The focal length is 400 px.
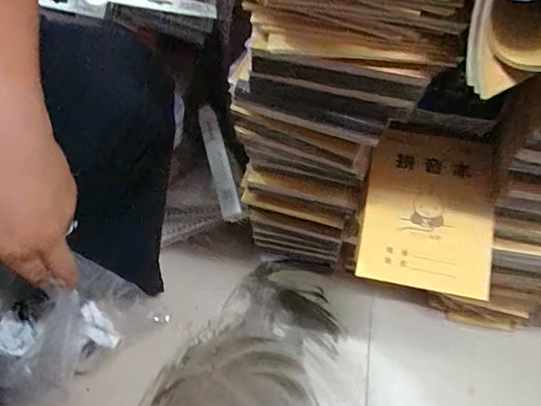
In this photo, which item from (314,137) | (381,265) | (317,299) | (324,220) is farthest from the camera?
(317,299)

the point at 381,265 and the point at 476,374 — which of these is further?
the point at 476,374

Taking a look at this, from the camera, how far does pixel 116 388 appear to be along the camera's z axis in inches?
21.41

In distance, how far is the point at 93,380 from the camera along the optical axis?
1.784 ft

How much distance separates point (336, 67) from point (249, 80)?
0.241 feet

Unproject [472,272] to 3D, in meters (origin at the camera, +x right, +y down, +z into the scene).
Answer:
(0.203, 0.070, 0.401)

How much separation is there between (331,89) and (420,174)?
178 millimetres

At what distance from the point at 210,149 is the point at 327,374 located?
1.179ft

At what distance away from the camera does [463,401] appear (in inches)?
22.95

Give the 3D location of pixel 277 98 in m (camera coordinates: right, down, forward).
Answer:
(0.006, -0.088, 0.336)

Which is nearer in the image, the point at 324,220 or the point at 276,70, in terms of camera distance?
the point at 276,70

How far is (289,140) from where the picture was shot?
39.3 centimetres

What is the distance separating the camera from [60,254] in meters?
0.309

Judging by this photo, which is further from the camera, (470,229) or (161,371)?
(161,371)

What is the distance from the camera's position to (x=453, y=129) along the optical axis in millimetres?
440

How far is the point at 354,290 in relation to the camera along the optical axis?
64.4 cm

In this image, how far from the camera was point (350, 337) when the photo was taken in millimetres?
603

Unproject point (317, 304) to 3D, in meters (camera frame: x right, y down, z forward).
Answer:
(0.074, 0.159, 0.628)

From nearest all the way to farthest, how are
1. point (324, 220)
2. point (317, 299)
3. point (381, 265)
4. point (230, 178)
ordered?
point (381, 265), point (324, 220), point (230, 178), point (317, 299)

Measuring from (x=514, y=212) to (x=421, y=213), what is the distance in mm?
100

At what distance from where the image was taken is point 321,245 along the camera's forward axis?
585 mm

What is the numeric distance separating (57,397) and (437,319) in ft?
1.815

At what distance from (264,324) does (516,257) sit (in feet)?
1.141
